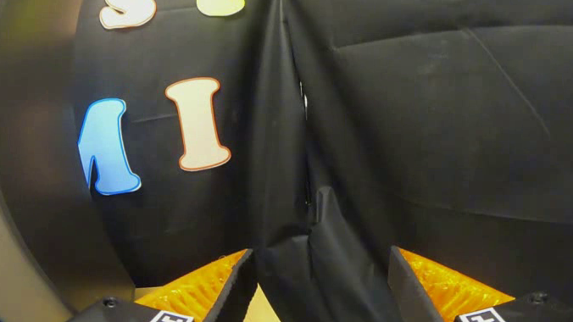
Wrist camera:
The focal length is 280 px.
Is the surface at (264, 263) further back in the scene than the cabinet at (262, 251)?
I don't see the cabinet anywhere in the frame.
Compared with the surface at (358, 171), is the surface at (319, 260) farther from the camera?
yes
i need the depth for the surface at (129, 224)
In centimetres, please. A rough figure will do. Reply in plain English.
The camera is 67 cm from the surface at (129, 224).
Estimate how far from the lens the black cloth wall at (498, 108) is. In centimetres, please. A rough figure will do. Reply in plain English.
Roughly 32 cm from the viewpoint.
